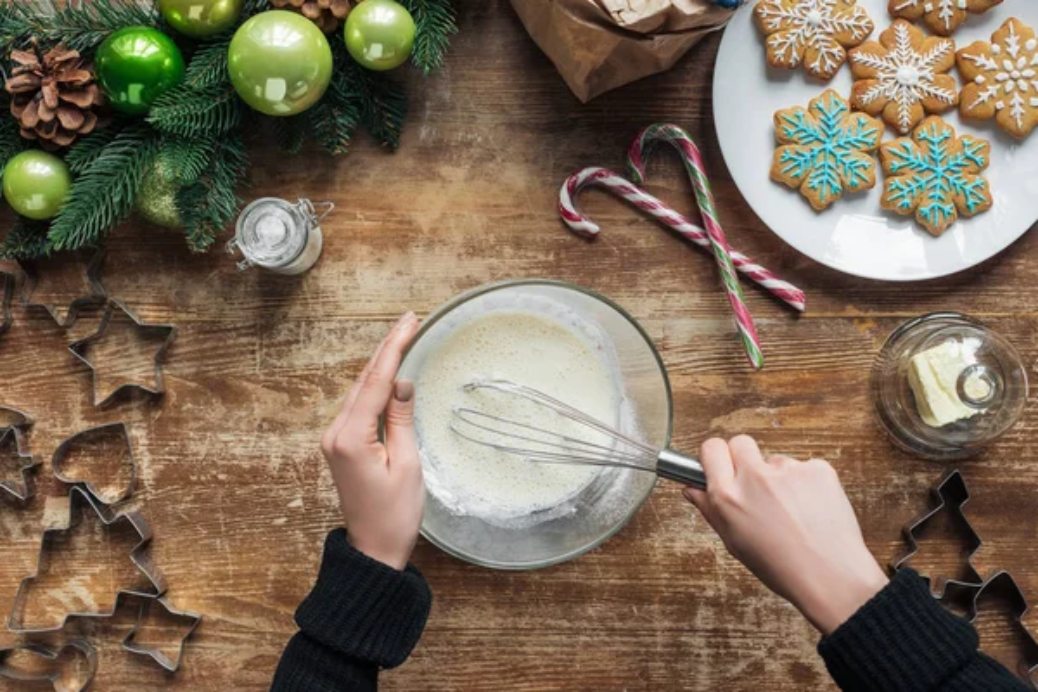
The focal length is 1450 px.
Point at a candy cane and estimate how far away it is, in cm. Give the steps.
Pixel: (668, 220)
Edges: (566, 180), (803, 293)
Apparent span = √((803 - 566)² + (293 - 180)²) = 263 px
True span ≈ 19.0 cm
Depth = focal length · true span / apparent span = 1450 · 19.0 / 263 = 104.8 cm
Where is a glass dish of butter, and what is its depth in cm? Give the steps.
Pixel: (947, 386)
Edges: (872, 388), (1026, 384)
Apparent span = √((1026 - 872)² + (388 - 384)²) = 154 px
True span ≈ 11.1 cm
Depth = focal length · true span / apparent span = 1450 · 11.1 / 154 = 104.5 cm
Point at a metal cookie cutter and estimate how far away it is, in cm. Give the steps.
Pixel: (106, 519)
Edges: (7, 621), (146, 523)
Apparent span = √((146 - 7)² + (621 - 523)²) = 170 px
True span ≈ 12.5 cm
Depth = focal length · true span / apparent span = 1450 · 12.5 / 170 = 106.6 cm
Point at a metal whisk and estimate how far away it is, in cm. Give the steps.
Pixel: (566, 443)
Edges: (454, 410), (704, 474)
Apparent span = √((704 - 454)² + (474 - 410)²) = 258 px
True span ≈ 17.7 cm
Depth = focal length · true span / apparent span = 1450 · 17.7 / 258 = 99.5 cm
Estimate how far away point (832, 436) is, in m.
1.068
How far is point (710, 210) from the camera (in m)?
1.046
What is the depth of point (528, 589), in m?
1.065
